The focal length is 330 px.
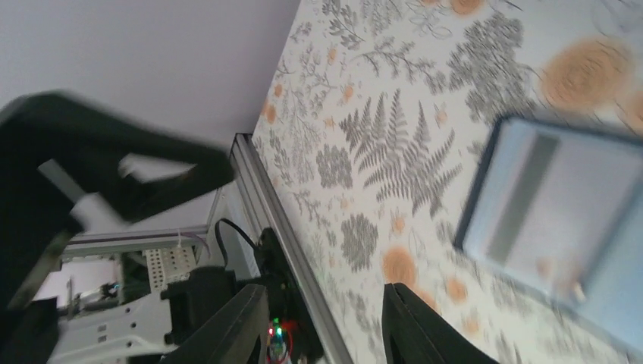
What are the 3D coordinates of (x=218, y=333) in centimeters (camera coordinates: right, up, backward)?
(-2.1, -2.9, -6.4)

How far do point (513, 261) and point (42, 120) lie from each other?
0.820 feet

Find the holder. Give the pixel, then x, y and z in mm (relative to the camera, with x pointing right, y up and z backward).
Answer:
(561, 212), at (136, -16, -183)

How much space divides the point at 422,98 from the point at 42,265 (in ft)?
0.881

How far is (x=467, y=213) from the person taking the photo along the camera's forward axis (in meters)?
0.235

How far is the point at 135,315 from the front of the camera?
34.5 centimetres

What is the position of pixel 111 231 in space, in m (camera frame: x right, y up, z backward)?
(-0.433, -0.095, -0.660)

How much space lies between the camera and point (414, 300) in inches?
3.06

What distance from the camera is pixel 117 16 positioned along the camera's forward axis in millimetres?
402

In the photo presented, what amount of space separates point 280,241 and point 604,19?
0.397 meters

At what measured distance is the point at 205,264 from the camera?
74.7cm

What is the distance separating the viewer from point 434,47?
0.871 feet

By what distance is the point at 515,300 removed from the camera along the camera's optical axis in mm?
215

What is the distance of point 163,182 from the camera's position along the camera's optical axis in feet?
0.493

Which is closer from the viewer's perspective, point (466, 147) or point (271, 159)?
point (466, 147)

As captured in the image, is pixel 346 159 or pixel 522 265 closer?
pixel 522 265

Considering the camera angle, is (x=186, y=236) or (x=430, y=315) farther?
(x=186, y=236)

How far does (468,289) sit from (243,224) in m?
0.424
